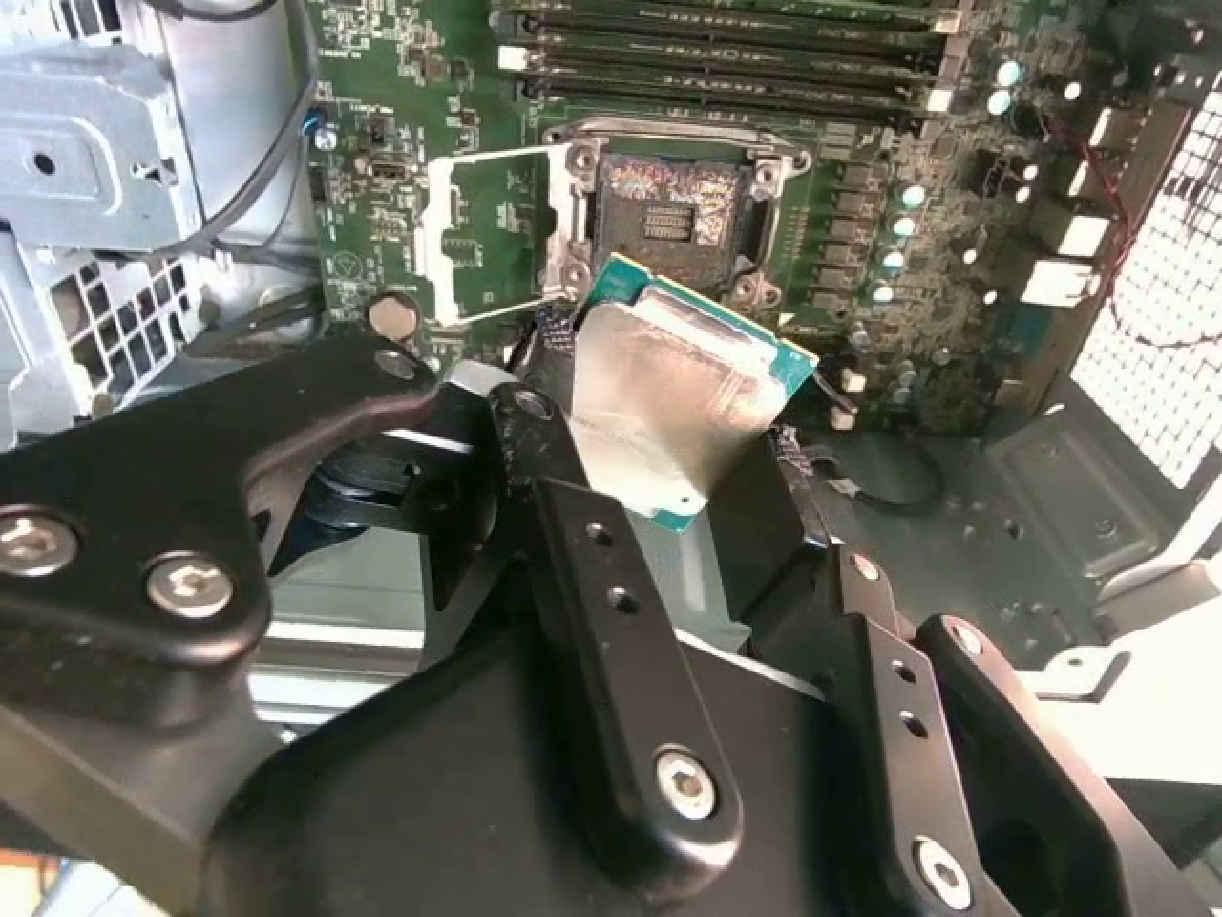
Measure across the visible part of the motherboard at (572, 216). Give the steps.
Physical span ≈ 28.5 cm
Endpoints: (317, 216), (1030, 216)
Span in the image = 1030 - 317 = 713 px
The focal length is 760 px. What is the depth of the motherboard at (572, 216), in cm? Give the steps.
Distance = focal length × physical span / span in the image = 760 × 28.5 / 713 = 30.4 cm
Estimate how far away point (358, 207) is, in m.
0.303
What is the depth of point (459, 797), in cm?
5.9
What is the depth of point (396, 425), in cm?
10.2
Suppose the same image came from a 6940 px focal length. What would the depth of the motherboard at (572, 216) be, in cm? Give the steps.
Distance = focal length × physical span / span in the image = 6940 × 28.5 / 713 = 277.4 cm
